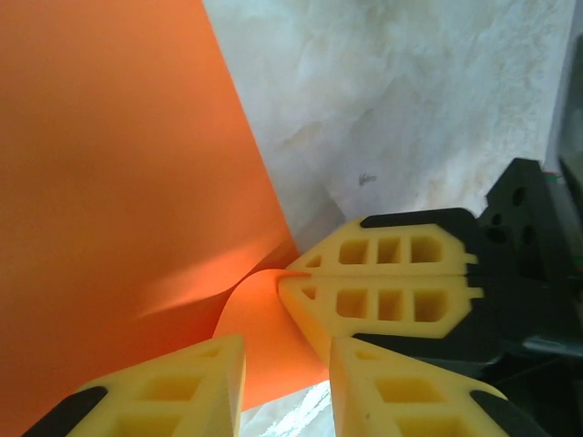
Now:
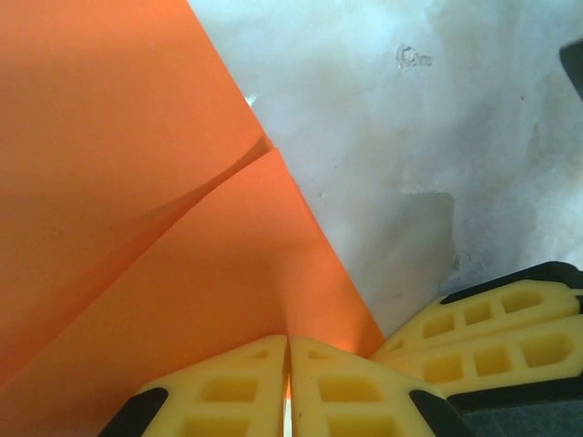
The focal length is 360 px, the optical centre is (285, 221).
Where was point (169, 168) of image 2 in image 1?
[254, 249]
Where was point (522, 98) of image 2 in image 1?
[417, 194]
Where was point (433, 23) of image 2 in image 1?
[378, 158]
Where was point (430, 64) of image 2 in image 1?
[375, 180]
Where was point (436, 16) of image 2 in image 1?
[380, 154]
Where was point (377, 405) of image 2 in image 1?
on the gripper
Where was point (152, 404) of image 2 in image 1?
on the gripper
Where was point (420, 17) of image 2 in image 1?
[373, 156]
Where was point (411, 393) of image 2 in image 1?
on the gripper
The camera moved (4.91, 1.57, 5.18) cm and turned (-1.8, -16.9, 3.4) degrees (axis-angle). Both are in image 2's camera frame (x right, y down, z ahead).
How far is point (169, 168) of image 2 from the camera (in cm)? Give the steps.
Match in image 1: (254, 249)
Lens distortion: small
With the camera's turn undone = (254, 249) rotated by (1.8, 16.9, -3.4) degrees = (363, 237)
Shift in x = 363 − 169 = 194 px
Pixels from centre = 363 − 285 = 78 px
Depth = (focal length × move right − pixels from centre × move ahead) ÷ shift = (360 × 4.91 − 78 × 5.18) ÷ 194 = (1767.6 − 404.04) ÷ 194 = 1363.56 ÷ 194 = 7.0 cm
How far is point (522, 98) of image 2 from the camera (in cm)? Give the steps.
Match in image 1: (417, 194)
Lens distortion: small
With the camera's turn undone = (417, 194) rotated by (1.8, 16.9, -3.4) degrees = (555, 164)
Shift in y = 164 − 98 = 66 px
Pixels from centre = 164 − 221 = -57 px
Depth = (focal length × move down − pixels from centre × move ahead) ÷ shift = (360 × 1.57 − (-57) × 5.18) ÷ 66 = (565.2 − (-295.26)) ÷ 66 = 860.46 ÷ 66 = 13.0 cm
